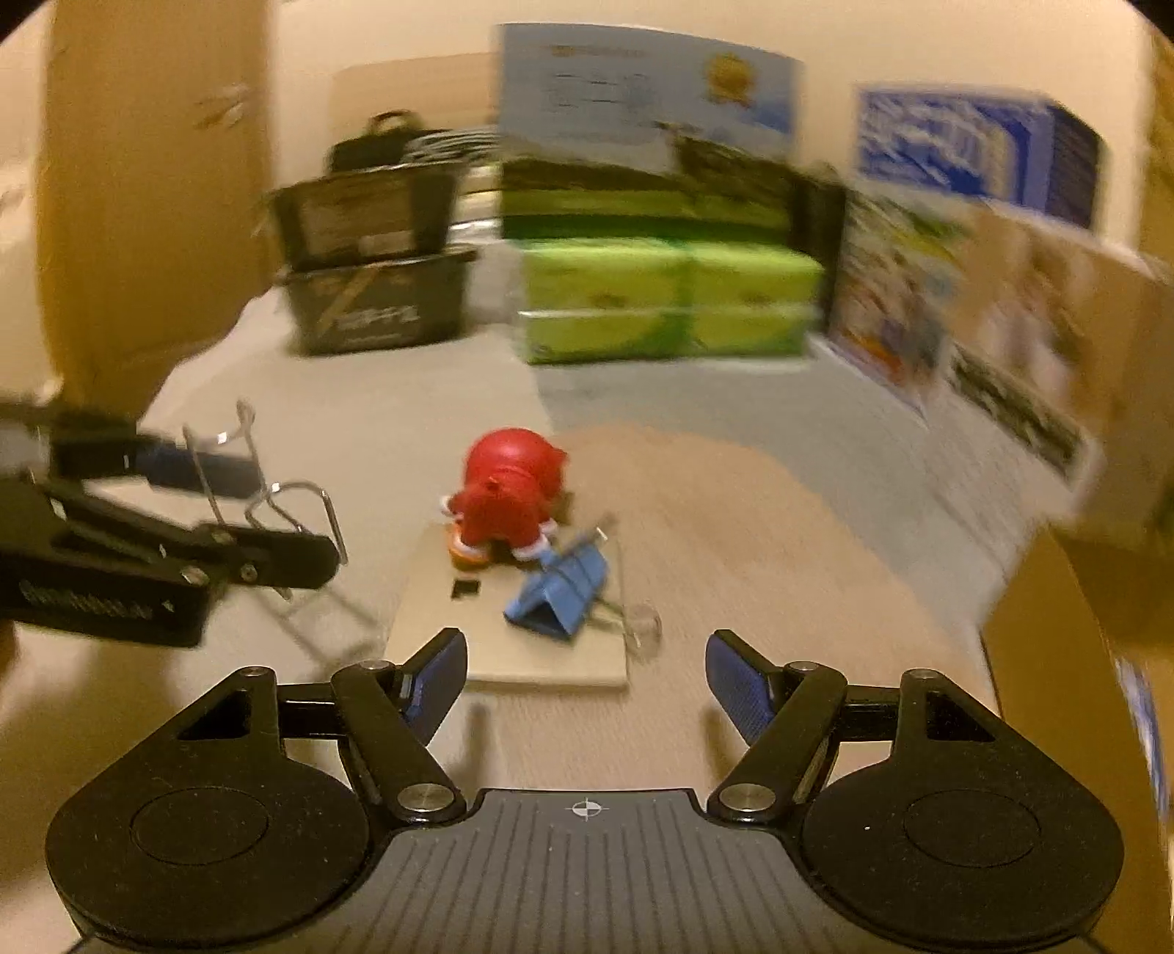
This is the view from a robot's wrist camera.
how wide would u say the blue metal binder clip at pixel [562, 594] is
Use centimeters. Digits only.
2.6
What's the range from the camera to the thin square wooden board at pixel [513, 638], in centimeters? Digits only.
19.3
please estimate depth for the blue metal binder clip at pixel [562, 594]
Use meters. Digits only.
0.194
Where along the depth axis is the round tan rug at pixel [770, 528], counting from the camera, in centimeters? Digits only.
26.1
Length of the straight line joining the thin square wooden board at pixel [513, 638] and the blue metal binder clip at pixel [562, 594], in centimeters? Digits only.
2.4
